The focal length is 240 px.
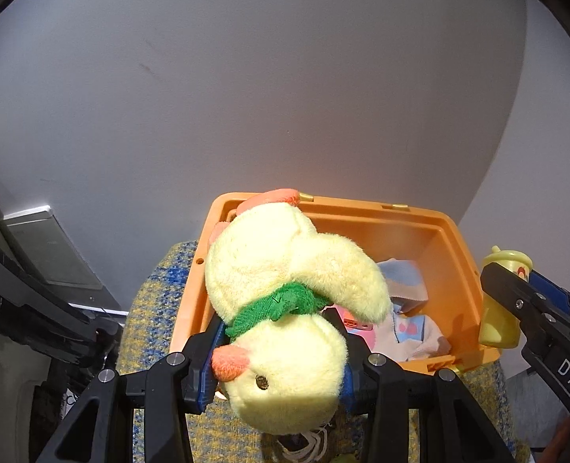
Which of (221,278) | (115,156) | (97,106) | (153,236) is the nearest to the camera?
(221,278)

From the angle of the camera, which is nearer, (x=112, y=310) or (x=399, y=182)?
(x=399, y=182)

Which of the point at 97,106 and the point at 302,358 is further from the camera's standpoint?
the point at 97,106

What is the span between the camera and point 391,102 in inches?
10.99

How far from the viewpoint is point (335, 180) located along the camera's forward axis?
14.51 inches

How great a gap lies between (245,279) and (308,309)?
0.027 m

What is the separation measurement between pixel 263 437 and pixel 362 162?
0.388m

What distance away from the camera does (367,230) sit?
273 mm

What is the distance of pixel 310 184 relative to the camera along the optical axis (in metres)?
0.372

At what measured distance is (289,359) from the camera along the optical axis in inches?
2.83

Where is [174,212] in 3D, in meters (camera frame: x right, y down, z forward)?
(-0.193, -0.035, 0.396)

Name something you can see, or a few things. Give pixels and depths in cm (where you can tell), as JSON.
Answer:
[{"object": "plain white wall", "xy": [263, 103], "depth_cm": 28.2}, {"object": "grey-framed panel", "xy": [47, 249]}]

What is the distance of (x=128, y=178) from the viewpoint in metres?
0.337

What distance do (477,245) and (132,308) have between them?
0.647 m

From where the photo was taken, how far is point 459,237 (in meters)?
0.238

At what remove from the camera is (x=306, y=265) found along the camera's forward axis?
0.298 ft

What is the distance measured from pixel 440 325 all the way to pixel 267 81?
365mm

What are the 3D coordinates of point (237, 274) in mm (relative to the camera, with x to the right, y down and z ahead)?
(-19, 17, 95)
